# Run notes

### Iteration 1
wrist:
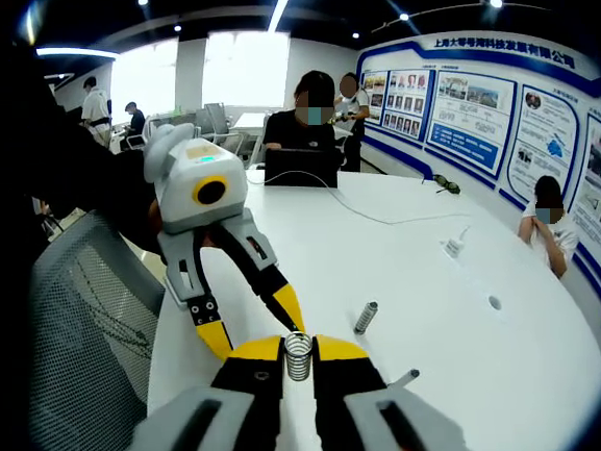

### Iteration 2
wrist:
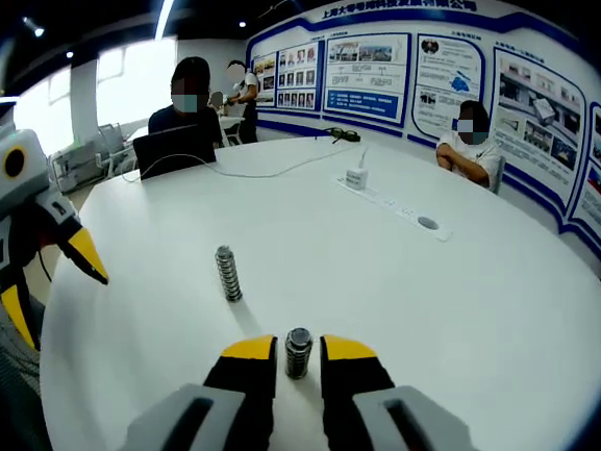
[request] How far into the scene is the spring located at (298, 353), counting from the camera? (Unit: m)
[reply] Roughly 0.11 m.
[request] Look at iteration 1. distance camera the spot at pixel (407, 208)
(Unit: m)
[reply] The camera is 0.61 m from the spot at pixel (407, 208).
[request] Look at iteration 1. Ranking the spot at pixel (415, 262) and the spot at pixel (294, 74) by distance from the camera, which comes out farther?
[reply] The spot at pixel (294, 74), by depth.
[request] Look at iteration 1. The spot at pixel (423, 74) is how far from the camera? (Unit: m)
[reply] The depth is 2.12 m.
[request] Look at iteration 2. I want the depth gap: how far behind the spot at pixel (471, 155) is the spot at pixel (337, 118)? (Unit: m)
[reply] Looks like 1.56 m.
